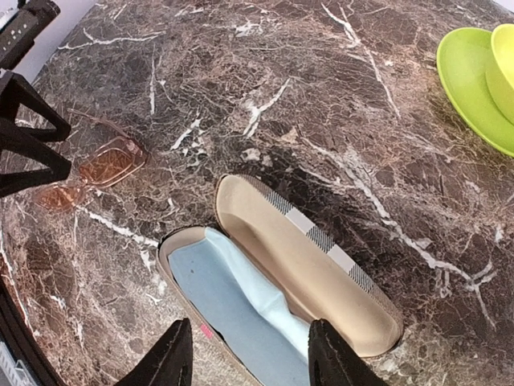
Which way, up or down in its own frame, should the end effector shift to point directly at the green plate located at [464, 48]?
Up.

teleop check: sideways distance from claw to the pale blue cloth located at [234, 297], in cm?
Left 1.1cm.

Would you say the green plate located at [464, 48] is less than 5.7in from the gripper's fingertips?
No.

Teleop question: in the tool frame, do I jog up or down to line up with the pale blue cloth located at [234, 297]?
Down.

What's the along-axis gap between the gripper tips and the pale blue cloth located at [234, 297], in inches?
~2.9in.

